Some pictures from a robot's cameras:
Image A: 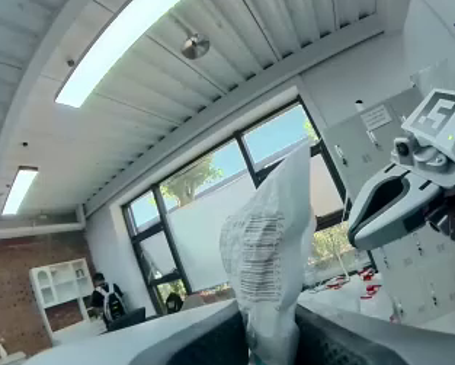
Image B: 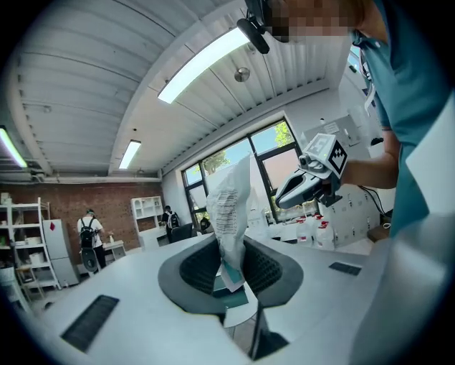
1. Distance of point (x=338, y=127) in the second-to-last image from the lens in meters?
It's roughly 1.89 m from the lens.
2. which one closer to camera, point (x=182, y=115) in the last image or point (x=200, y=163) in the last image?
Point (x=182, y=115) in the last image is nearer.
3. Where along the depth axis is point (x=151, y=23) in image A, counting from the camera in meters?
That's 1.27 m.
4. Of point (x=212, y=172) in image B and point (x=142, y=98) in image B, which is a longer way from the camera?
Probably point (x=212, y=172) in image B.
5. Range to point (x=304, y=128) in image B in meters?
1.97 m.
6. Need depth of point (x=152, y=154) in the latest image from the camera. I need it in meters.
3.02 m or so.
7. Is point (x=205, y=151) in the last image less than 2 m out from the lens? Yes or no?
no
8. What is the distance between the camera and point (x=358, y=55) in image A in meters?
Around 2.27 m.
